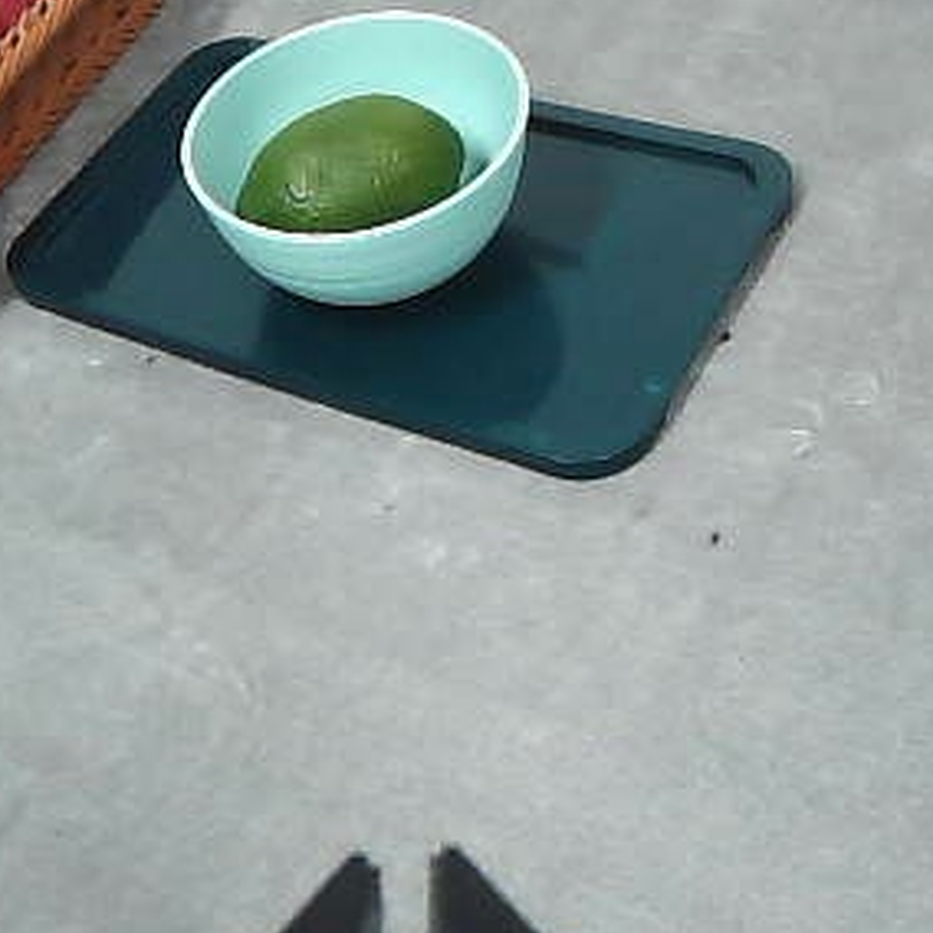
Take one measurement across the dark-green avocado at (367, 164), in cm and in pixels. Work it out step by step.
True size ≈ 7.3 cm
Edge pixels: (254, 164), (464, 164)
Size in pixels = 464 - 254 = 210 px
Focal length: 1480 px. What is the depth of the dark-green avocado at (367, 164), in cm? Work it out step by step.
Distance = focal length * true size / size in pixels = 1480 * 7.3 / 210 = 51.4 cm
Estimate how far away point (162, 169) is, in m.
0.596
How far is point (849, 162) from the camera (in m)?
0.540
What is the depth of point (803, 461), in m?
0.462
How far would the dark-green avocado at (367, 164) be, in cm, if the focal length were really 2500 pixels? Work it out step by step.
Distance = focal length * true size / size in pixels = 2500 * 7.3 / 210 = 86.9 cm
